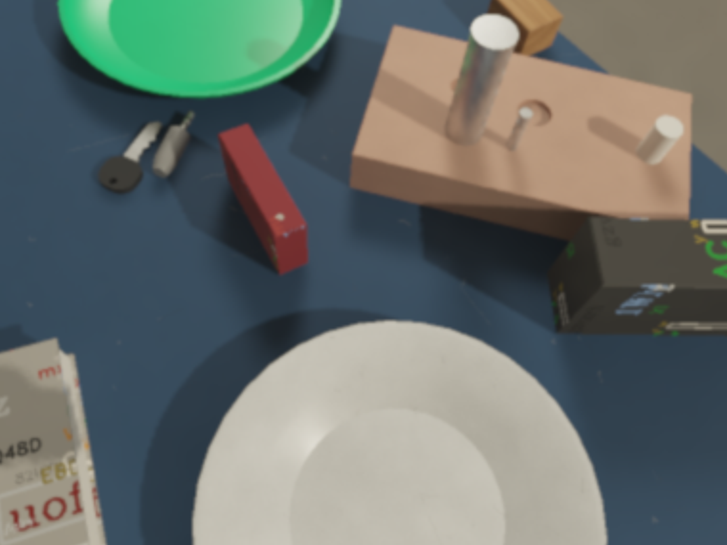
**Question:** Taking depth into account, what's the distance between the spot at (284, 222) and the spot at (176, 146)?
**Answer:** 8.3 centimetres

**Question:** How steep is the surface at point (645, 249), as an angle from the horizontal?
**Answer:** 0°

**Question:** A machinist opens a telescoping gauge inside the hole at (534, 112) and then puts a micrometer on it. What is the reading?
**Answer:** 1.7 centimetres

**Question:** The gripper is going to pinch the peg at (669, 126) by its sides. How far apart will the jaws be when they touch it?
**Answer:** 1.2 centimetres

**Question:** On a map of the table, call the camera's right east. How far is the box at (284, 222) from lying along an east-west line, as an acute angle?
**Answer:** 61°

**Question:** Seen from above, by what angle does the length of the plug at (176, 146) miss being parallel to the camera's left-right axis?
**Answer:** 74°

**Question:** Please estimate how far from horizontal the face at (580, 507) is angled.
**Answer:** 26°

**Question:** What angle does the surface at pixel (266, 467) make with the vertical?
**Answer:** 63°

